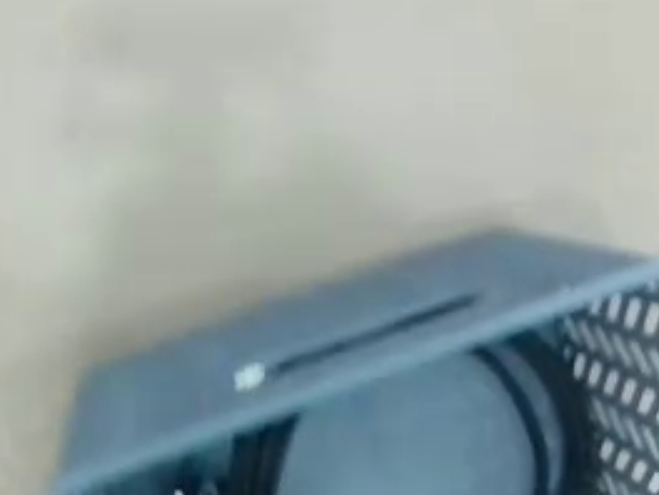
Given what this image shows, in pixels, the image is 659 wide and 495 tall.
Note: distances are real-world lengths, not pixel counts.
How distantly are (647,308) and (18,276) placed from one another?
0.754ft

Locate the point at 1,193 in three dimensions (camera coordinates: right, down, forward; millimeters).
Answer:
(-121, -21, 322)

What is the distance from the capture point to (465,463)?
0.384 m

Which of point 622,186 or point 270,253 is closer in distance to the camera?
point 270,253

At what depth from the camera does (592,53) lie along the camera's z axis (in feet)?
1.230

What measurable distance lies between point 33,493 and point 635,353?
9.48 inches

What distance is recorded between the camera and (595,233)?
388 mm

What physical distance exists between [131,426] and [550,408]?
206 mm

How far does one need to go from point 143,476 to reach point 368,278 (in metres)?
0.117

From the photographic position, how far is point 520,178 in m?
0.375

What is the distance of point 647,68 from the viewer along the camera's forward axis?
38.3 cm

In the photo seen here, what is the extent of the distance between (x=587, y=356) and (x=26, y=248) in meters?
0.226

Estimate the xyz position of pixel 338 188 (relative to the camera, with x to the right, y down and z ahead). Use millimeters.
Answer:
(4, -23, 356)

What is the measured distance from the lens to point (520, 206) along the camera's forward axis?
37.7 cm

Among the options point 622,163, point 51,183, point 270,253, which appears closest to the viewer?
point 51,183

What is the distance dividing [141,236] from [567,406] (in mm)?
190

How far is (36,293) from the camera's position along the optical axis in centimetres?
33.1

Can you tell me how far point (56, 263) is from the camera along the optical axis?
0.332 metres

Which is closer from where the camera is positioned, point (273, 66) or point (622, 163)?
point (273, 66)

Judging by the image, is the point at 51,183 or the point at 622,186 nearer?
the point at 51,183

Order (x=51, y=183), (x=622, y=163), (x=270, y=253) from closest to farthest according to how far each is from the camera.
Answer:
1. (x=51, y=183)
2. (x=270, y=253)
3. (x=622, y=163)

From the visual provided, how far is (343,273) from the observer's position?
1.190 feet

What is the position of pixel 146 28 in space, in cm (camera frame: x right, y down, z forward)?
(-6.6, -8.2, 32.8)
